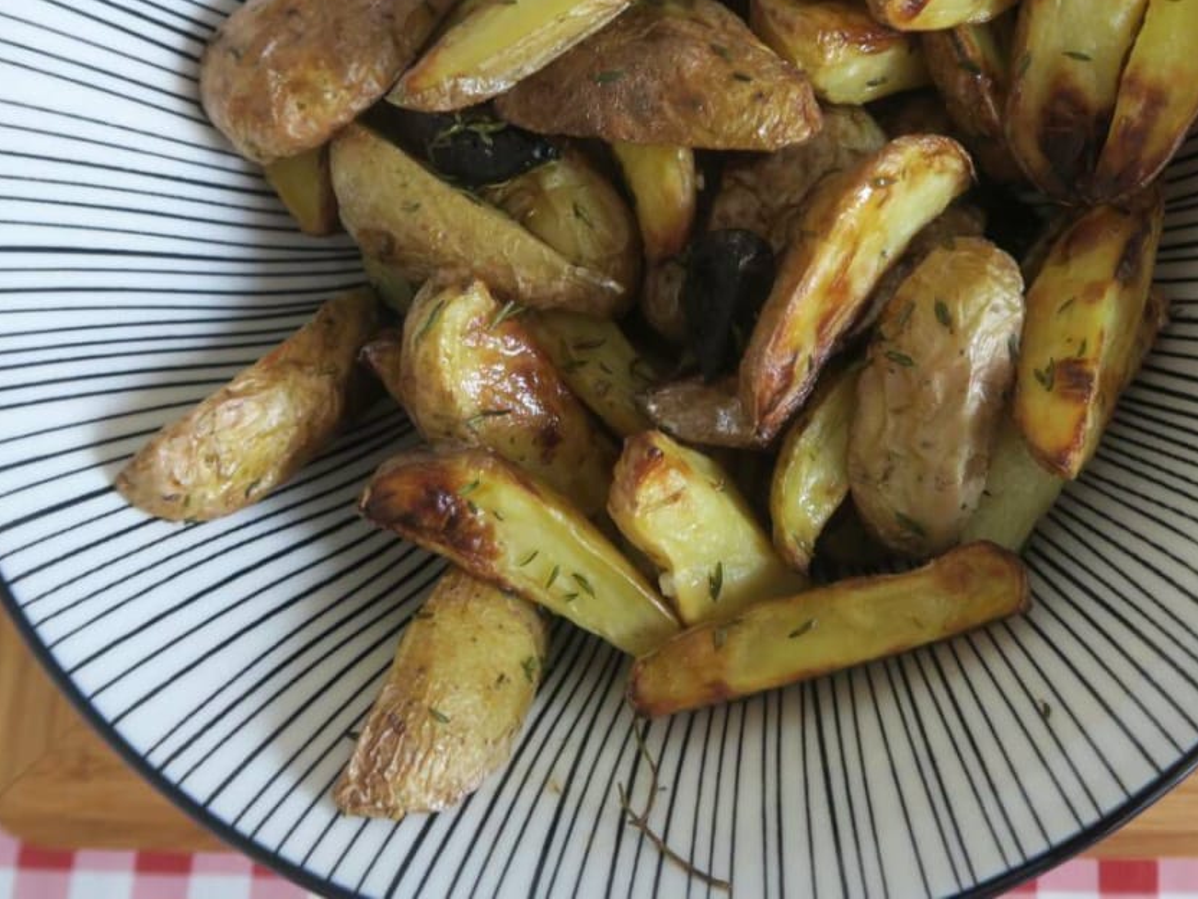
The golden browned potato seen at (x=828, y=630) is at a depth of 34.2 centimetres.
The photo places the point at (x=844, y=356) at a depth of 36.6 centimetres.
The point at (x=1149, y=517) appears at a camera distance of 35.0 centimetres.
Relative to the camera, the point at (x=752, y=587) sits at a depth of 35.7 centimetres.
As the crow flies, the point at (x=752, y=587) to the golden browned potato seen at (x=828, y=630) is 2.0 centimetres.
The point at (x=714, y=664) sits 34.4 centimetres from the camera.
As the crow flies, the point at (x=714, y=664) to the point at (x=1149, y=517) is 7.1 centimetres.
